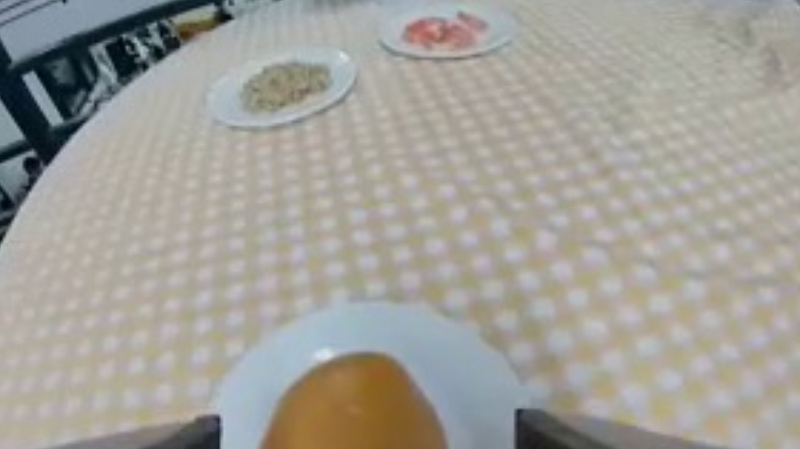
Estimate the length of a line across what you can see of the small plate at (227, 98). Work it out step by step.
True span ≈ 15.3 cm
Edge pixels: (209, 110), (354, 68)
Span in the image = √((354 − 209)² + (110 − 68)²) = 151 px
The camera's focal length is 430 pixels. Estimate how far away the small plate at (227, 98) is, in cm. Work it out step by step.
Depth = focal length × true span ÷ span in the image = 430 × 15.3 ÷ 151 = 43.6 cm
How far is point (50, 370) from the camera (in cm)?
23.0
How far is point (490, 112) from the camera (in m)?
0.353
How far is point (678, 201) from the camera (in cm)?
25.3
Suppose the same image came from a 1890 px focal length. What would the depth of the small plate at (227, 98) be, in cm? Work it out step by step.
Depth = focal length × true span ÷ span in the image = 1890 × 15.3 ÷ 151 = 191.5 cm
